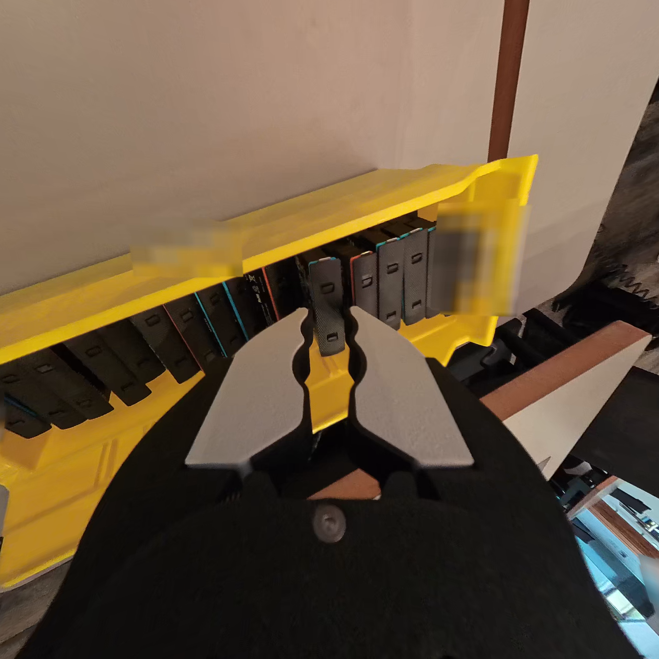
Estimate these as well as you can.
(1) Distance of the yellow bin at (356, 214) relative to the spot at pixel (463, 187) (metres)? Reply in plain English.
Solution: Best guess: 0.043 metres.
(2) What's the camera depth reading for the yellow bin at (356, 214) (metres)? Reply in plain English.
Solution: Maybe 0.102 metres.
(3) Under 0.3 metres from the camera, the spot at pixel (635, 417)?
Solution: no
(4) In terms of depth, which comes first from the camera: the spot at pixel (563, 344) or the spot at pixel (90, 328)? Reply in plain English.
Solution: The spot at pixel (90, 328) is the nearer one.
(5) Distance from camera to the spot at pixel (29, 420): does it exceed 0.069 metres?
Solution: yes
(6) The spot at pixel (463, 187) is how far from the camera (metres)? Reply in plain English.
Solution: 0.106 metres or so.
(7) Say the depth of the spot at pixel (205, 119). Use metres. Reply in plain English.
Solution: That's 0.142 metres.
